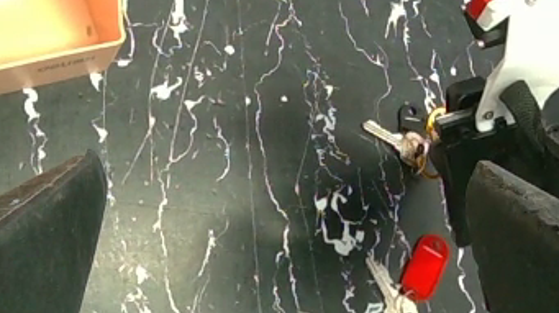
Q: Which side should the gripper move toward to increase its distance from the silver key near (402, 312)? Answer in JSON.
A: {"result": "left"}
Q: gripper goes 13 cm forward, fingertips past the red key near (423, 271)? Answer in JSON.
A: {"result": true}
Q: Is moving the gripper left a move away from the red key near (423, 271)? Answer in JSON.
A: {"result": true}
